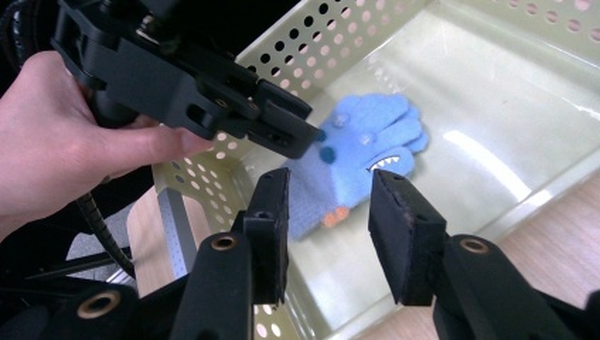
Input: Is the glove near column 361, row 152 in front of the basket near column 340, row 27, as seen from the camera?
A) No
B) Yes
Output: B
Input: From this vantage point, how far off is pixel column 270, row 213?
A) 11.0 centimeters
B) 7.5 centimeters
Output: B
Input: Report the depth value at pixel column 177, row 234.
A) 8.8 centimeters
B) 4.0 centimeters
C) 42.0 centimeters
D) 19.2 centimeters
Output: D
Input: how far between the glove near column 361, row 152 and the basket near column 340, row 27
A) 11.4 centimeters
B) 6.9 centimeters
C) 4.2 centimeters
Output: A
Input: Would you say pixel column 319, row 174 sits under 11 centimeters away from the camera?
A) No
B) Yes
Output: A
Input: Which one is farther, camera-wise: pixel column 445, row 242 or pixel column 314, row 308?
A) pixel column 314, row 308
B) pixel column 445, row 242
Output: A
